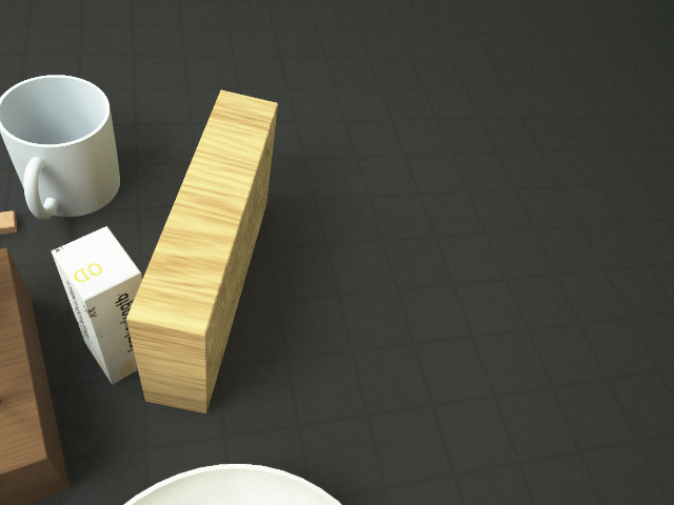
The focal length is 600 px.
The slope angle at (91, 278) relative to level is 0°.
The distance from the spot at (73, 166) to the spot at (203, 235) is 16 cm.
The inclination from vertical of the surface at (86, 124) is 1°.
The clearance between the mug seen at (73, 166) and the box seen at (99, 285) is 10 cm.
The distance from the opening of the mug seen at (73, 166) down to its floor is 8 cm.
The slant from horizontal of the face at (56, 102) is 89°.
